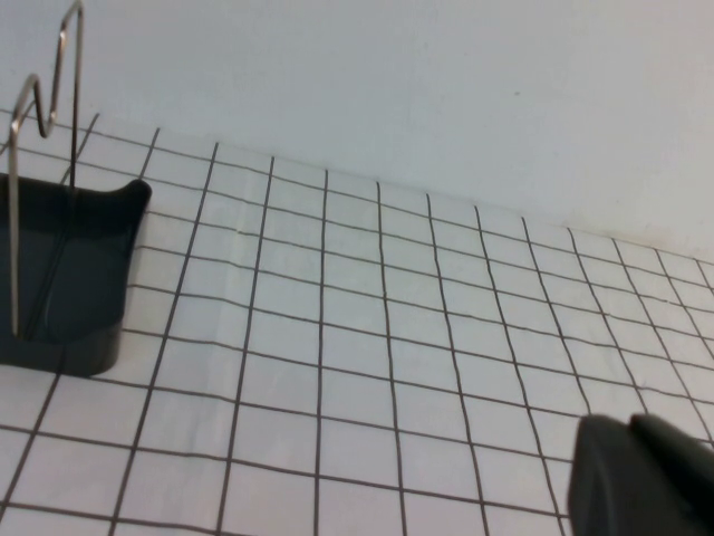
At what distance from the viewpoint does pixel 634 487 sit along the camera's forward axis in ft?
0.29

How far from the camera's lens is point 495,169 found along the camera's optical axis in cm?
60.8

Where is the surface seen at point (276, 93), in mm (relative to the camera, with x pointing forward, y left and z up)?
(551, 64, 154)

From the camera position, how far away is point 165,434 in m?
0.36

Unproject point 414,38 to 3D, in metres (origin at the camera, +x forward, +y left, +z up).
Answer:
(0.527, -0.046, 0.189)

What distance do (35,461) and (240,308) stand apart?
157mm

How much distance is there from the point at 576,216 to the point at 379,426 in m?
0.34

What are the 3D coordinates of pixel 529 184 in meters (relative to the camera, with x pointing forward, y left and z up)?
(0.620, -0.159, 0.090)

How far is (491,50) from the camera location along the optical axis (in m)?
0.54

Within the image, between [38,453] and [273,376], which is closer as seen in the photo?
[38,453]

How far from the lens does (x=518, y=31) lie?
1.730 feet

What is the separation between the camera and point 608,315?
0.57 m

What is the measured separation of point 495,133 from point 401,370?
248 millimetres

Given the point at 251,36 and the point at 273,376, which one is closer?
the point at 273,376

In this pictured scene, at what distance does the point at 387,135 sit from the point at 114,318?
0.992 feet

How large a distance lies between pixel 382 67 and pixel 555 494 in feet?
1.12

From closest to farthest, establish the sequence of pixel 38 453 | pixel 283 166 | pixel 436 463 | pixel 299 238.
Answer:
pixel 38 453, pixel 436 463, pixel 299 238, pixel 283 166

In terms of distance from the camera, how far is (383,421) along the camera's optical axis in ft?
1.35

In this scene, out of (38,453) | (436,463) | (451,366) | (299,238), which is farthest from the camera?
(299,238)

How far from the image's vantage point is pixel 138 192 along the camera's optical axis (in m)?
0.45

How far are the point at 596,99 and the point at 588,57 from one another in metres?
0.04

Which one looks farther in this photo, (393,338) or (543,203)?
(543,203)

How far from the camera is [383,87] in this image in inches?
21.74
